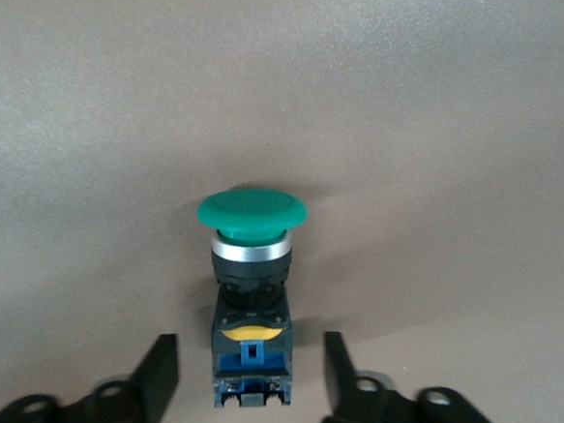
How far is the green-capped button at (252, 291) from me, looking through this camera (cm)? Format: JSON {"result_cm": 13.1}
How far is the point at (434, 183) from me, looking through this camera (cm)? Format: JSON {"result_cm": 15.4}
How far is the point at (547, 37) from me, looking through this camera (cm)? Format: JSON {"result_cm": 14.0}
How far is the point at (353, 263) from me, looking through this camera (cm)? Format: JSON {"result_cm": 16.2}
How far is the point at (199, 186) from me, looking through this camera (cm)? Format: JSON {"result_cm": 14.8}
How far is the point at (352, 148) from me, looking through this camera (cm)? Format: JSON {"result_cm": 14.8}
